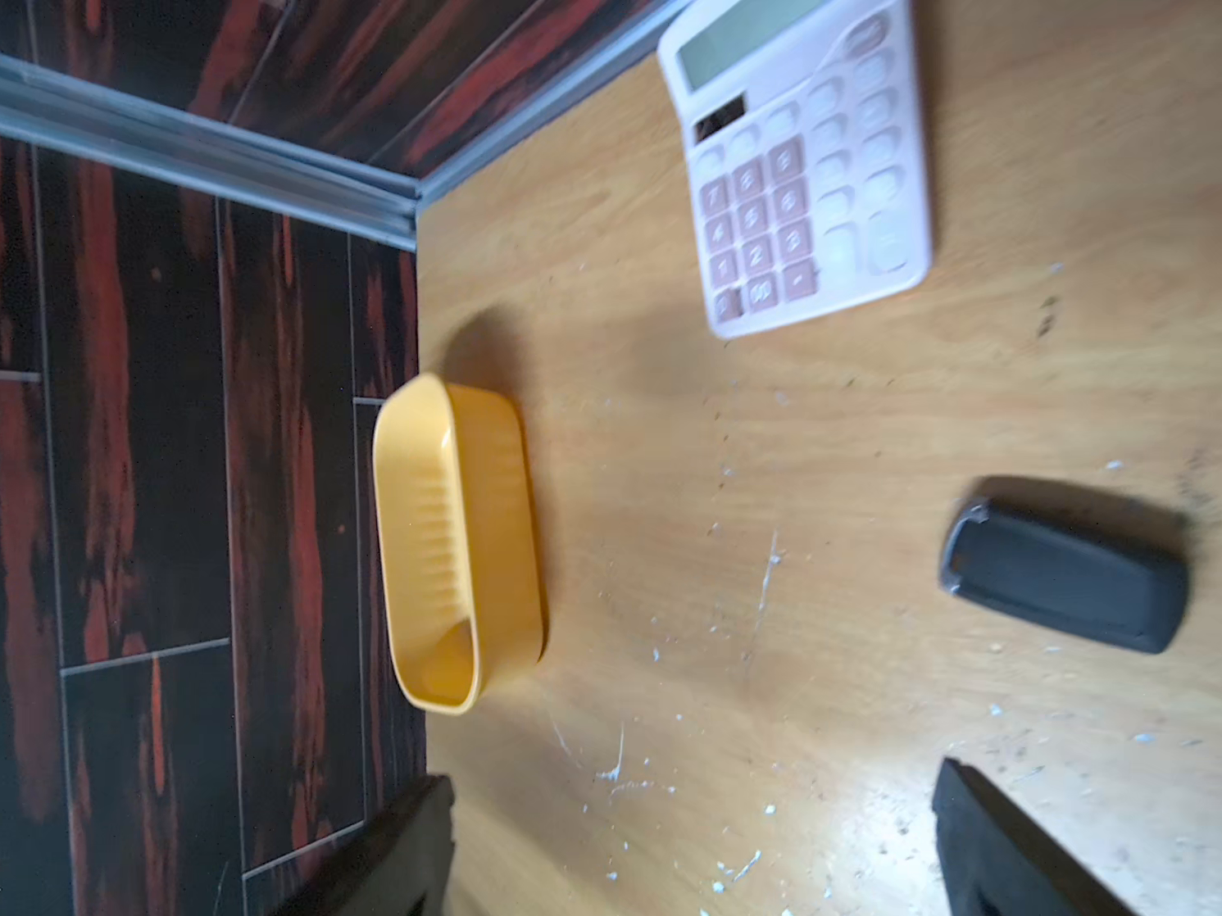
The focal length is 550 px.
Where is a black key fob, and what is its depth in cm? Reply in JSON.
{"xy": [1051, 575], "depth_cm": 19.7}
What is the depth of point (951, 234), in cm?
23.0
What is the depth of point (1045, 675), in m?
0.21
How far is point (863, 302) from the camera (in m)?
0.25
